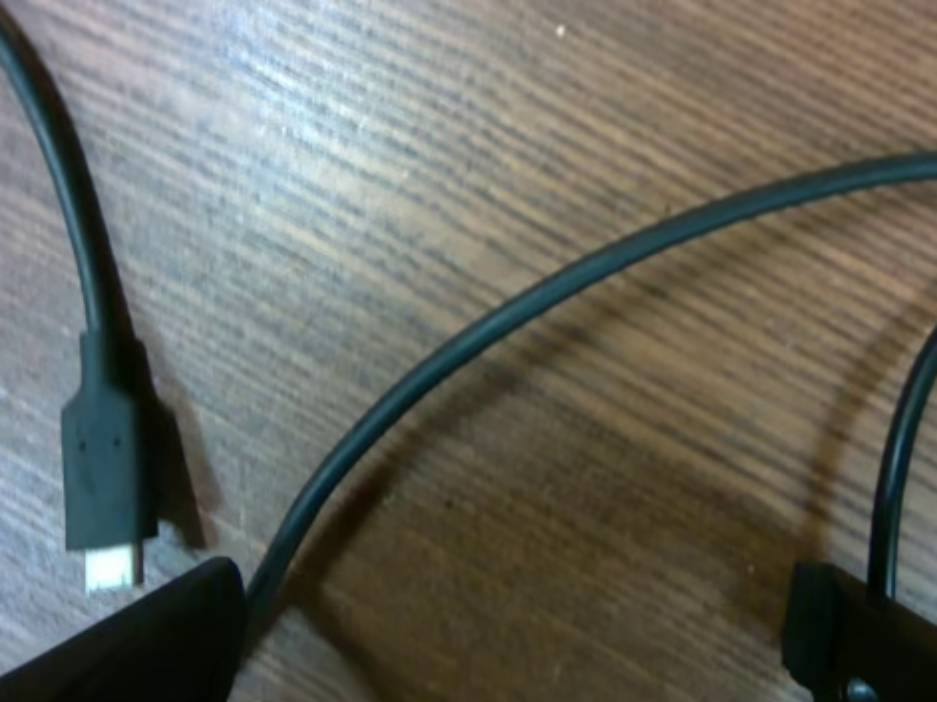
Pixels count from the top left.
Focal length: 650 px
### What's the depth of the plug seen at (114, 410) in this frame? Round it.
about 10 centimeters

